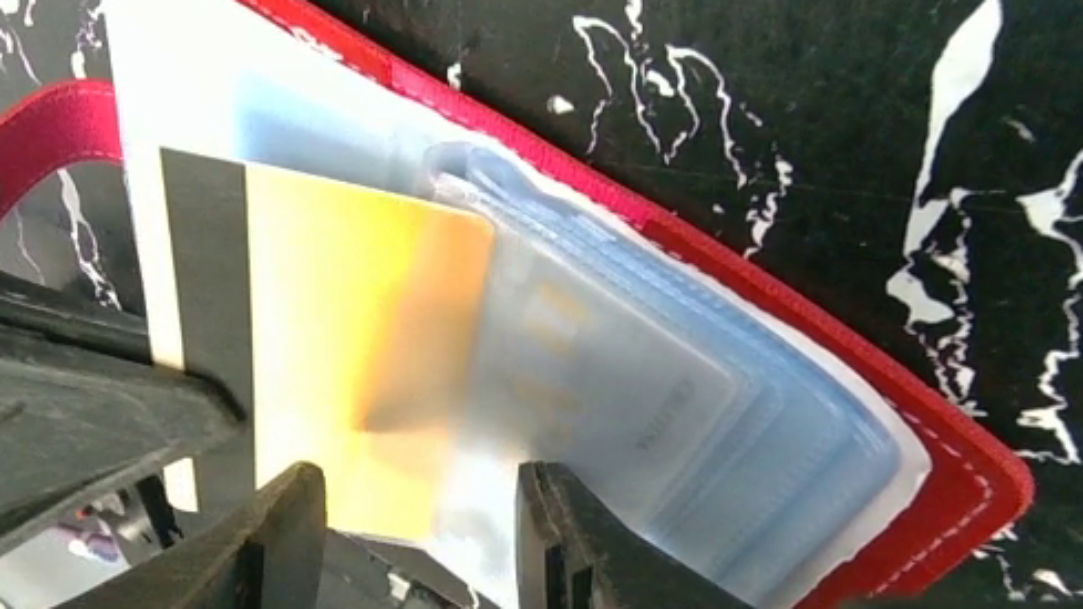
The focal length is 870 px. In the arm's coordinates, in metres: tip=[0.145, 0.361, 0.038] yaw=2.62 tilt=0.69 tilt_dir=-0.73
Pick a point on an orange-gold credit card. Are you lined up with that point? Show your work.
Orange-gold credit card: at (355, 306)
Spot straight below the gripper: (456, 442)
Error right in the image ≈ -0.017 m
Error up in the image ≈ 0.026 m
Image right, in the arm's axes = (cos(yaw), sin(yaw)) = (cos(2.62), sin(2.62)) = (-0.867, 0.498)
Image up, in the arm's axes = (-sin(yaw), cos(yaw)) = (-0.498, -0.867)
Move = error right * image right + error up * image up = -0.017 * (-0.867, 0.498) + 0.026 * (-0.498, -0.867) = (0.002, -0.031) m
New position = tip + move = (0.145, 0.361) + (0.002, -0.031) = (0.147, 0.330) m
Distance to move = sqrt(0.002^2 + (-0.031)^2) = 0.031 m
Lined up (within 0.02 m)? 0.031 >= 0.02, so no
